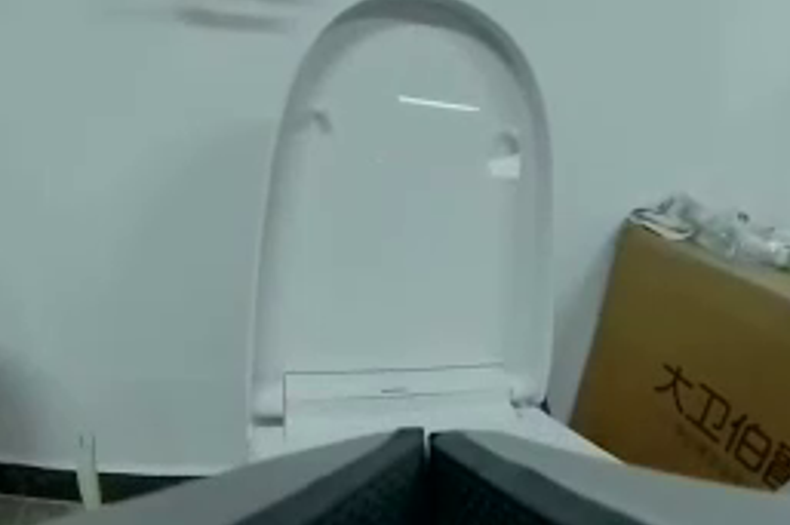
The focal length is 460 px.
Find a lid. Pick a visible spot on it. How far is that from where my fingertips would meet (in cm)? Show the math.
Where the fingertips would meet: pixel (456, 420), depth ≈ 11.0 cm
Lid: pixel (407, 237), depth ≈ 59.1 cm
Forward = object depth - fingertip depth = 59.1 - 11.0 = 48.1 cm
Right of the fingertips ≈ -3.0 cm
Down from the fingertips ≈ -1.5 cm
Distance = √(forward² + right² + down²) = √(48.1² + (-3.0)² + (-1.5)²) = 48.2 cm
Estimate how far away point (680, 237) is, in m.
0.90
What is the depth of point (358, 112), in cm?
56.2
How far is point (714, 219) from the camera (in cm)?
90.1
